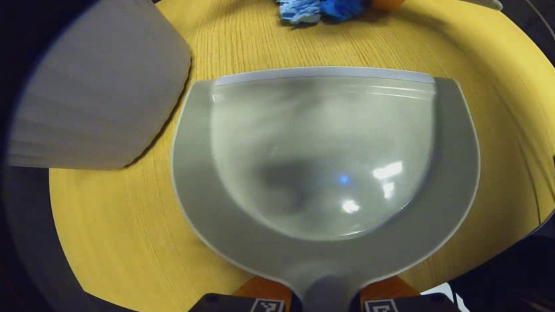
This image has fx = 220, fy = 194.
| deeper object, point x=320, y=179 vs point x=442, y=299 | point x=320, y=179 |
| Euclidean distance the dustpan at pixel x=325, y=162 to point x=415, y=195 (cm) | 6.3 |
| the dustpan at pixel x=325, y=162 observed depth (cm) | 12.8 |
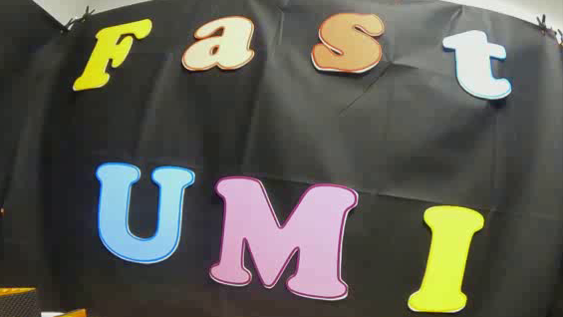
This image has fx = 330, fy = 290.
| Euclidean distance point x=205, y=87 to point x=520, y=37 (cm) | 94.3 |
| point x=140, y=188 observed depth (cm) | 79.9 |
